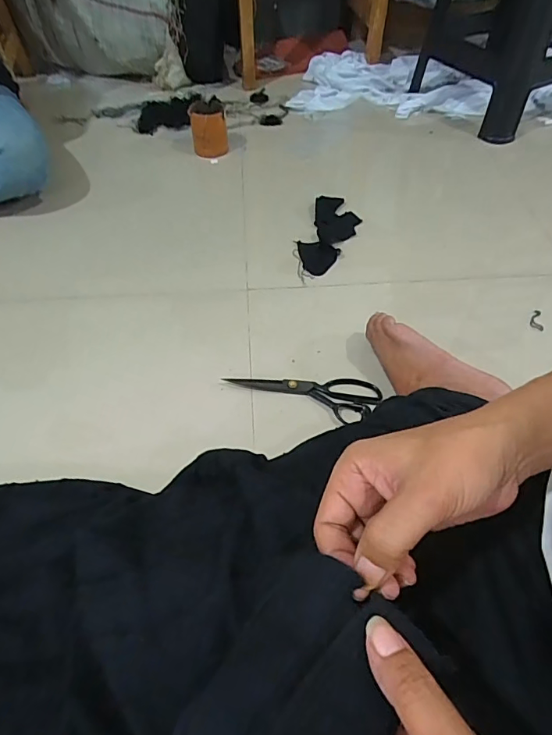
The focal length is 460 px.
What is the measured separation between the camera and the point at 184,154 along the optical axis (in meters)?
1.051

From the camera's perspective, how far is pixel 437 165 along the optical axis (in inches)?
48.94

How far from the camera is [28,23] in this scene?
3.871 ft

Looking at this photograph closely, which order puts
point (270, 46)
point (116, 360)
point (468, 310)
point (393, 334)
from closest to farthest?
point (393, 334) → point (116, 360) → point (468, 310) → point (270, 46)

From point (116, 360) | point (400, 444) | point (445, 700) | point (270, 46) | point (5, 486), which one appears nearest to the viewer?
point (445, 700)

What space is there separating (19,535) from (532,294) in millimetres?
835

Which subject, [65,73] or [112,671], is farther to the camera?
[65,73]

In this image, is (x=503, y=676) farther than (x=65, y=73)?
No

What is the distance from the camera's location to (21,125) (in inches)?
32.18

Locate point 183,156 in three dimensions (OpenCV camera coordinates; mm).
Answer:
(-212, -485, 1050)

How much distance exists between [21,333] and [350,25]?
131.0 centimetres

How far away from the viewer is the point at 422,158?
1.218 m

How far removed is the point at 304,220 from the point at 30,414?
0.601 metres

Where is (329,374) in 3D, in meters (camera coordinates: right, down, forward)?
(0.080, 0.011, 0.680)

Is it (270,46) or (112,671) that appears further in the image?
(270,46)

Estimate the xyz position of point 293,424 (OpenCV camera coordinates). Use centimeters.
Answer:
(2.5, 8.0, 64.1)

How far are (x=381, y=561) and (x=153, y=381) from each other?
1.688 feet

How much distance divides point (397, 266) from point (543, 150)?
80.1 centimetres

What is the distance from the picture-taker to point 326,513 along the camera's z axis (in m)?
0.281

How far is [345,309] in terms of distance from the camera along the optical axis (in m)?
0.774

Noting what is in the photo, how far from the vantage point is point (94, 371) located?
0.683m

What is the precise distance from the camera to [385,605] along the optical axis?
0.243 m

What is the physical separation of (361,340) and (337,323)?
0.056 meters
